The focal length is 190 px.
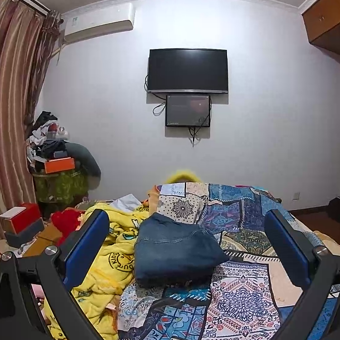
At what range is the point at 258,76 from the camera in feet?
4.90

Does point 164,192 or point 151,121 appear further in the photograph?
point 151,121

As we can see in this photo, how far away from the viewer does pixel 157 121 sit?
1.69 metres

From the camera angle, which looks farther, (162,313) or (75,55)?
(75,55)

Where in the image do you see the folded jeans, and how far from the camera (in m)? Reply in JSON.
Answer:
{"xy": [174, 250], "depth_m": 0.494}

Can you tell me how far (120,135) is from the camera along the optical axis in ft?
5.73

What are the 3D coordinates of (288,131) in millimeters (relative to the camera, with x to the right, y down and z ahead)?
(1203, -379, 1584)

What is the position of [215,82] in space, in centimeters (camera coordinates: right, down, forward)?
(40.1, -78.5, 150.2)

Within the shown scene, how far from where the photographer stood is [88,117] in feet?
5.66

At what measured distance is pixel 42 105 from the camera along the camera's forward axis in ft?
5.67

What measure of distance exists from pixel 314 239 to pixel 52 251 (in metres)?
0.80

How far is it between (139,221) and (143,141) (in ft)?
3.69

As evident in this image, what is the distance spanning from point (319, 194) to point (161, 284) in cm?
221.6

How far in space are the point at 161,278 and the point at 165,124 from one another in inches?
56.85

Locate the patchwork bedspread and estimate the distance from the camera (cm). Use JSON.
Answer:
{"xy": [246, 302], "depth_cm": 33.9}

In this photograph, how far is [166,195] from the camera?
2.957 ft

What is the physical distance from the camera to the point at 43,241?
25.25 inches

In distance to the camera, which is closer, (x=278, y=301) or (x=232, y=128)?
(x=278, y=301)

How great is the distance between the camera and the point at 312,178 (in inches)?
65.72

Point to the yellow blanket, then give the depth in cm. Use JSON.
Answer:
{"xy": [107, 253], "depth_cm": 55.2}
